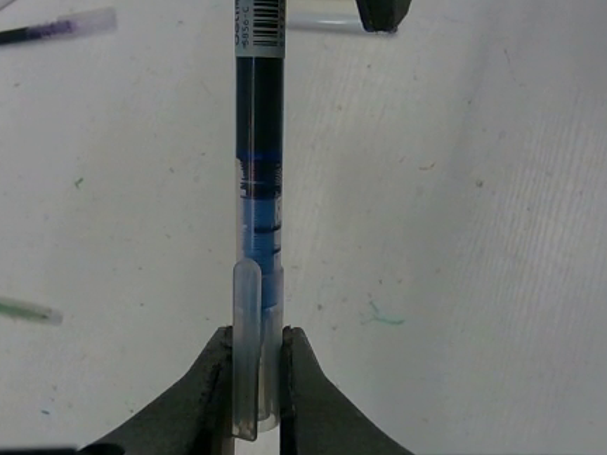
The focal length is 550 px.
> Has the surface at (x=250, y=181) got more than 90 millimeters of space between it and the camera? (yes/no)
yes
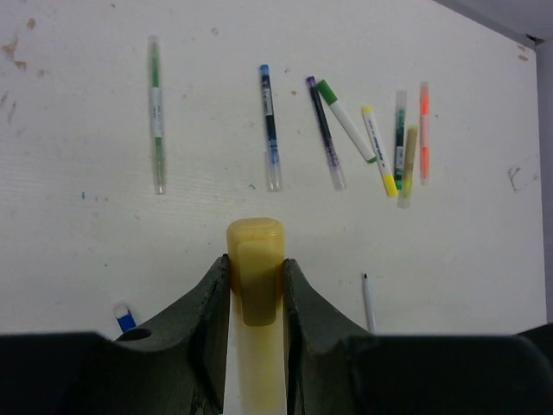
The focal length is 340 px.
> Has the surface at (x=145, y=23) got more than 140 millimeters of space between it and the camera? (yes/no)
yes
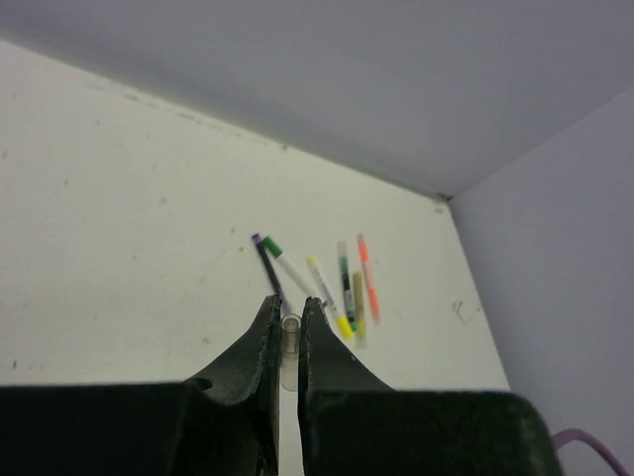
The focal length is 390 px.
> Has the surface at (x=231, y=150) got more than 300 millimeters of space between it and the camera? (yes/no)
yes
